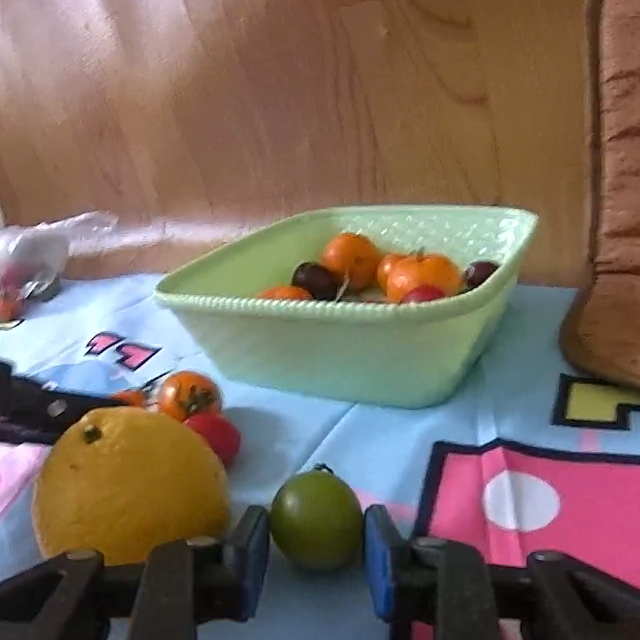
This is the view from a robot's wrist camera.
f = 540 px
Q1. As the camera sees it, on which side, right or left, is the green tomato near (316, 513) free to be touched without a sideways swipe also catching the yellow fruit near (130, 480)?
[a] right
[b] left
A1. [a]

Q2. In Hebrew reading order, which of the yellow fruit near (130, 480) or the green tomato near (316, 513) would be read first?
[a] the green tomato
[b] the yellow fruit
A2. [a]

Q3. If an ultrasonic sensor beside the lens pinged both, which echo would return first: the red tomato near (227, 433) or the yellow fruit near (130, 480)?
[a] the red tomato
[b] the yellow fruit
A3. [b]

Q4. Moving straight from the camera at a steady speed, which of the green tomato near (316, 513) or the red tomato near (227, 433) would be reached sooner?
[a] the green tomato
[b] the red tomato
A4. [a]

